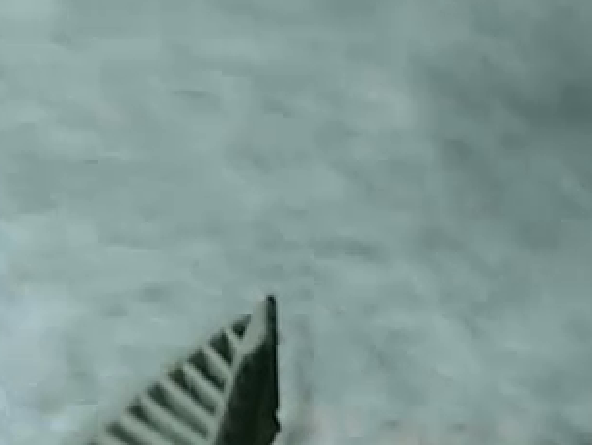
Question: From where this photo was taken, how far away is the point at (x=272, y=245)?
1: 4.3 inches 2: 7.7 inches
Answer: 2

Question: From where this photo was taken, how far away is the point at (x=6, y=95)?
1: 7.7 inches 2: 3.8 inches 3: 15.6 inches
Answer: 1

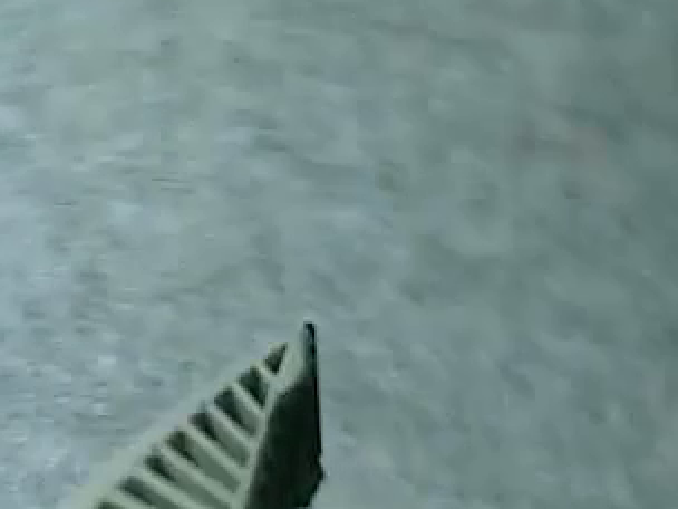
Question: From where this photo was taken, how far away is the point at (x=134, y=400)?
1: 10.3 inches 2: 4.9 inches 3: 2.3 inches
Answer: 1

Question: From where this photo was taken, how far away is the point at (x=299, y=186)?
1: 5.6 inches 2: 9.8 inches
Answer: 2

